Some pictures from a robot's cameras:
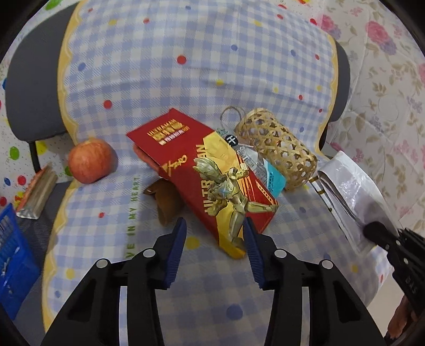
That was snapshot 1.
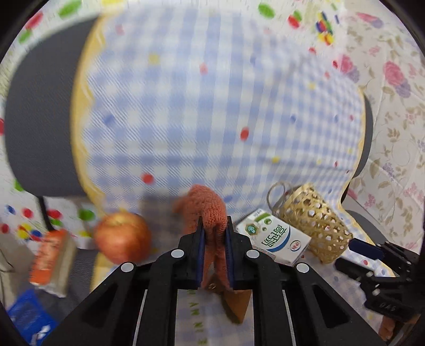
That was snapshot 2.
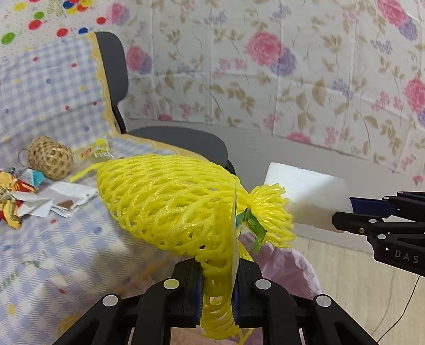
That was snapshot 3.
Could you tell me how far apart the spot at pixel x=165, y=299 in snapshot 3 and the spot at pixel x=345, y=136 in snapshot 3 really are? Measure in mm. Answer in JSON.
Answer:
{"estimate_mm": 629}
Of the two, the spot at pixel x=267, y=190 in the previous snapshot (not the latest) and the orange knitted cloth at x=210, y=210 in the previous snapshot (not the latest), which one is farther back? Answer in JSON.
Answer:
{"estimate": "spot at pixel x=267, y=190 in the previous snapshot (not the latest)"}
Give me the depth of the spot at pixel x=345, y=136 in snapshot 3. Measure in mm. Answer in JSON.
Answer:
{"estimate_mm": 500}
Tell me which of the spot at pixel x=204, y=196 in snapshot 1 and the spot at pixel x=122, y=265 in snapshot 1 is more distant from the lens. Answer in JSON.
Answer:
{"estimate": "spot at pixel x=204, y=196 in snapshot 1"}
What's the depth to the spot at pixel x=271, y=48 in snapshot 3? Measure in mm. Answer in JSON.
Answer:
{"estimate_mm": 478}
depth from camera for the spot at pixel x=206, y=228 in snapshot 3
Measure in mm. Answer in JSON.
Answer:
{"estimate_mm": 88}
